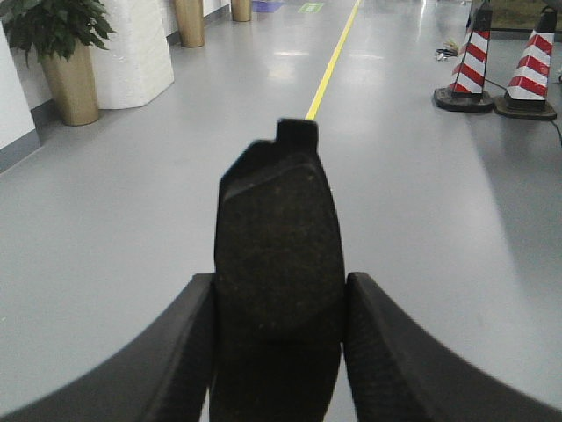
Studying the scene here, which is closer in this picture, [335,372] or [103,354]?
[335,372]

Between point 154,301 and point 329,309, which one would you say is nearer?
point 329,309

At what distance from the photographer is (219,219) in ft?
0.394

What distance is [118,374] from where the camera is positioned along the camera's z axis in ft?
0.232

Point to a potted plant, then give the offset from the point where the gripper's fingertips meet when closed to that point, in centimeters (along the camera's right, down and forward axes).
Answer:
(66, 62), offset (-125.7, -82.8, 245.9)

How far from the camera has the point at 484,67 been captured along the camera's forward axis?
2898mm

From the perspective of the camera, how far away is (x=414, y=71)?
3.713 metres

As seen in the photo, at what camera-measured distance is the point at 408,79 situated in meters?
3.535

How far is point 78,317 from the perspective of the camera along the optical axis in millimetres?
1459

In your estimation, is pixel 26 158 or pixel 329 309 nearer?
pixel 329 309

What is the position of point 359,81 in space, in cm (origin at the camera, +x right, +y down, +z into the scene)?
(65.2, -94.6, 352.1)

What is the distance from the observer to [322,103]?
311.4cm

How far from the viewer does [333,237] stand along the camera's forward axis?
120 millimetres

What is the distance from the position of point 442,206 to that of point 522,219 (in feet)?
1.101

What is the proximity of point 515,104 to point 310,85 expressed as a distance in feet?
4.755

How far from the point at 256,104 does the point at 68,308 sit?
200.2cm

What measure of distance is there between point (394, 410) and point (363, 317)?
23mm

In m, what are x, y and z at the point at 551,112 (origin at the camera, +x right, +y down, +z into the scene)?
(1.781, -0.557, 2.854)
